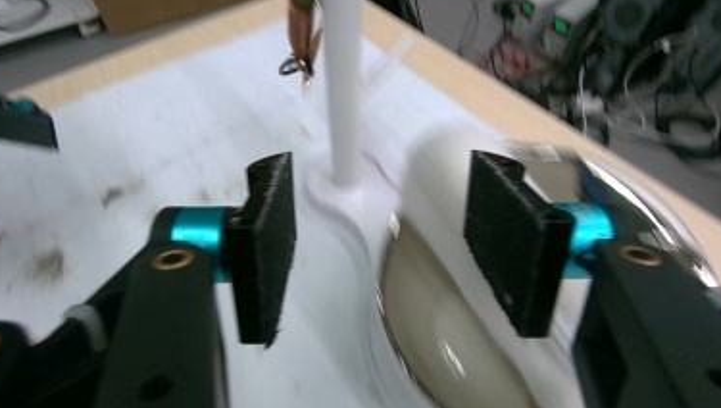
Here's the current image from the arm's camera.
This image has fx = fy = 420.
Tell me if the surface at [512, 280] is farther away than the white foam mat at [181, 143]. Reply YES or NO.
NO
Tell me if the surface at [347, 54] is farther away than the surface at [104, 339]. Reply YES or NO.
YES
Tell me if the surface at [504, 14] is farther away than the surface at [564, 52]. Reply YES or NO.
YES
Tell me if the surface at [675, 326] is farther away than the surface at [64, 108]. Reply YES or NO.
NO
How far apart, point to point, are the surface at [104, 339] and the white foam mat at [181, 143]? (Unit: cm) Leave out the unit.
31.2
